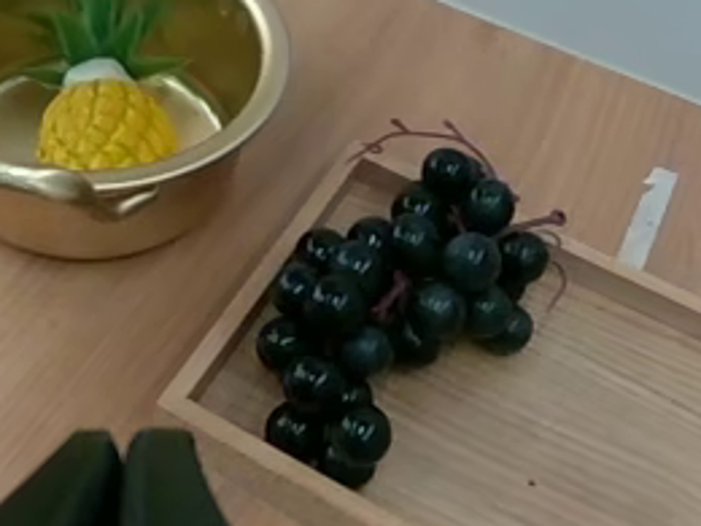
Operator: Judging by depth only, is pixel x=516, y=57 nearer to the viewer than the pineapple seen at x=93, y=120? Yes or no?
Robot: no
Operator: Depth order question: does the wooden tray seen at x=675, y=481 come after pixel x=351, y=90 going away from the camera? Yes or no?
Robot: no
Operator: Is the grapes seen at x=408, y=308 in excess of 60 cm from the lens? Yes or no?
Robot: no
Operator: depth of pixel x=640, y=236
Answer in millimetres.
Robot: about 488 mm
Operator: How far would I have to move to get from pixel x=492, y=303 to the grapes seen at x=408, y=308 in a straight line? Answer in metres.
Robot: about 0.032 m
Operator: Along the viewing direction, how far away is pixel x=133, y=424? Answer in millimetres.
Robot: about 388 mm
